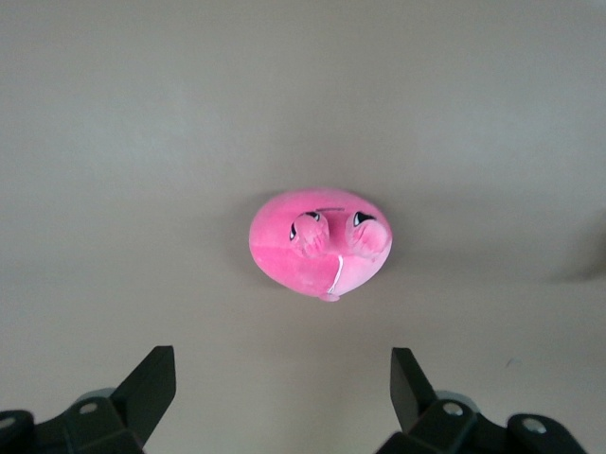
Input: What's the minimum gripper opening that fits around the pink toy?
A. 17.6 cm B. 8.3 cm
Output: A
